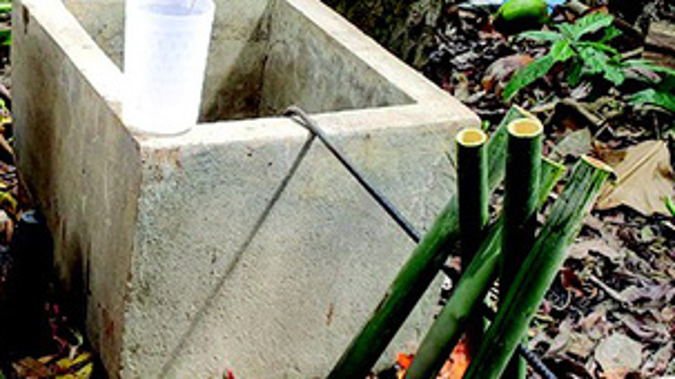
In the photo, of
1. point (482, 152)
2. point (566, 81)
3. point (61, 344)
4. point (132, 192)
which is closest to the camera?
point (482, 152)

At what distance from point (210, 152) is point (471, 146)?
3.10 feet

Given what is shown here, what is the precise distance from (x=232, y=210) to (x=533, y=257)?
108cm

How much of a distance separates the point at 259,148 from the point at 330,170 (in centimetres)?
25

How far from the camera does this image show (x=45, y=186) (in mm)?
3687

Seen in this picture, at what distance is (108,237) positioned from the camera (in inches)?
121

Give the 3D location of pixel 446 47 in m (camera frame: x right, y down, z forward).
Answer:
(0.62, -0.83, 6.21)

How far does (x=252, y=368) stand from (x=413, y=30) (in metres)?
2.01

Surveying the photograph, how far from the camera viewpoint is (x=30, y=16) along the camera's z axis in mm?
3617

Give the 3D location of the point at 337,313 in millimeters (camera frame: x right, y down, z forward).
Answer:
(-6, 394, 3351)

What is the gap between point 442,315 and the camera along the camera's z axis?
233 centimetres

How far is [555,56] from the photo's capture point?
474 cm

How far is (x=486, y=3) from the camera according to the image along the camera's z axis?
654 cm

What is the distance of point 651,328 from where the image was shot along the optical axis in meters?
4.10

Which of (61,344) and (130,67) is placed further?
(61,344)

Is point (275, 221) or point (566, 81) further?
point (566, 81)

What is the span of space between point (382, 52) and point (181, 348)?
4.07ft

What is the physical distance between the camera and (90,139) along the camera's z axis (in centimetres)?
317

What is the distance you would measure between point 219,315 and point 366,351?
2.47ft

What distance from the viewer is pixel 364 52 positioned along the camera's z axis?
359cm

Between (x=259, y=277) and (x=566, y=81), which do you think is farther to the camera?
(x=566, y=81)

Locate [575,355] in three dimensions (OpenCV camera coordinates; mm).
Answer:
(844, 596, 3907)

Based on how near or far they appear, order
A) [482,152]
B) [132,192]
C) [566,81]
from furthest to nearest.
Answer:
1. [566,81]
2. [132,192]
3. [482,152]
